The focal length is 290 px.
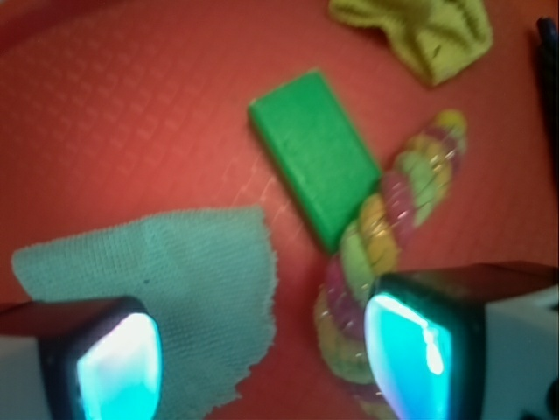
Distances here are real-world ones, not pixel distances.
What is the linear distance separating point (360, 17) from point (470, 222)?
3.58 inches

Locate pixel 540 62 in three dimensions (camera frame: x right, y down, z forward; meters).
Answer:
(0.126, -0.070, 0.114)

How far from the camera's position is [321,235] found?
0.308 ft

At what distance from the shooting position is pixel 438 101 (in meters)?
0.112

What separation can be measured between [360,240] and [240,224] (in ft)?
0.125

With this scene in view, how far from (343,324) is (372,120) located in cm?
7.6

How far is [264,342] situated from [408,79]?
0.376 ft

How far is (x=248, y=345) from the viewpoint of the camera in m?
0.099

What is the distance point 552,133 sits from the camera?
0.112m

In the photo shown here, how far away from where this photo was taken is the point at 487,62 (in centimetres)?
11.3

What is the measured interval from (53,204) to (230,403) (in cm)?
10.2

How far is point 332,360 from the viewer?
0.287 ft

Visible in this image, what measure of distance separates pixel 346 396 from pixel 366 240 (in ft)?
0.223

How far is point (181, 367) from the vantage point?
0.327 feet

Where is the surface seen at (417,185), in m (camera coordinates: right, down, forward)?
(0.043, -0.008, 0.080)

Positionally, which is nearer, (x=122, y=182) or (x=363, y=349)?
(x=363, y=349)

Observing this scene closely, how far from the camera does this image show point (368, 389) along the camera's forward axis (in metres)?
0.089

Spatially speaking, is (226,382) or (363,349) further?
(226,382)

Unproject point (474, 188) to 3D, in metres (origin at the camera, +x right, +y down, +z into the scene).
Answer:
(0.083, -0.010, 0.110)

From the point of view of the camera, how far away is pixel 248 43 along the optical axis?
112mm
